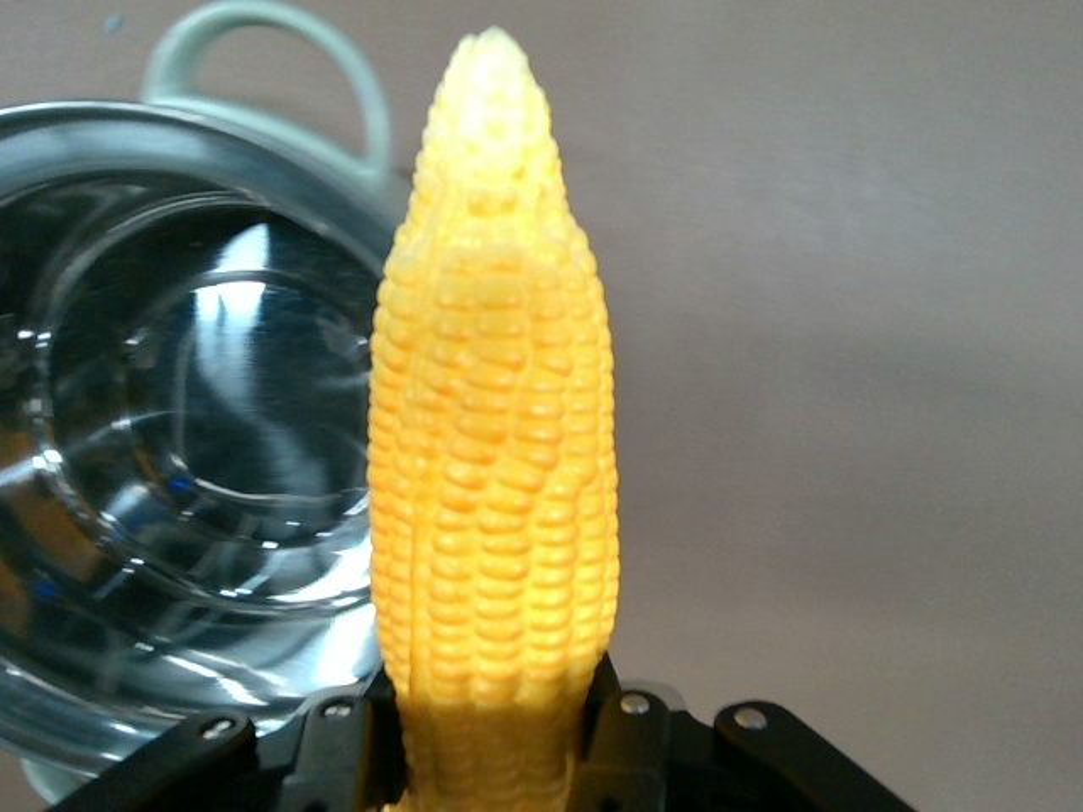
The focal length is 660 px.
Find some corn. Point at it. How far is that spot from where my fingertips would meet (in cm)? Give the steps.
Where the fingertips would meet: pixel (502, 647), depth ≈ 16.4 cm
Corn: pixel (491, 415), depth ≈ 10.0 cm
Ahead = object depth - fingertip depth = 10.0 - 16.4 = -6.4 cm
Right of the fingertips ≈ 0.3 cm
Down from the fingertips ≈ -5.9 cm
Distance = sqrt(ahead^2 + right^2 + down^2) = sqrt((-6.4)^2 + 0.3^2 + (-5.9)^2) = 8.7 cm
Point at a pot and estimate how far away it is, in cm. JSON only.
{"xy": [193, 244], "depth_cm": 26.8}
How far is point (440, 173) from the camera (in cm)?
10.1
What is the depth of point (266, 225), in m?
0.268
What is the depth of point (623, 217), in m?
0.321
